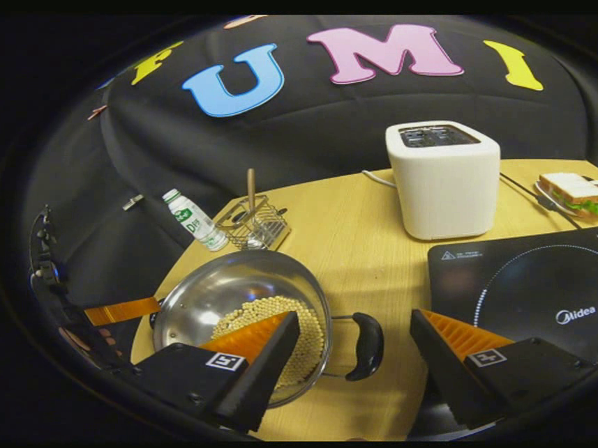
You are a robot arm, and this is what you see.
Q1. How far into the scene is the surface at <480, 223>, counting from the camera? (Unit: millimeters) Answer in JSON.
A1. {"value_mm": 184}

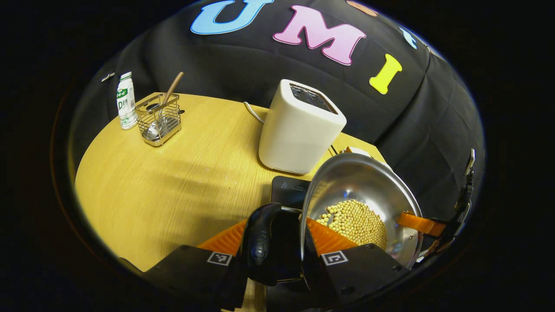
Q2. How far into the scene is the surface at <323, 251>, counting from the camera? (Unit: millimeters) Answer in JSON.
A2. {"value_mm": 72}

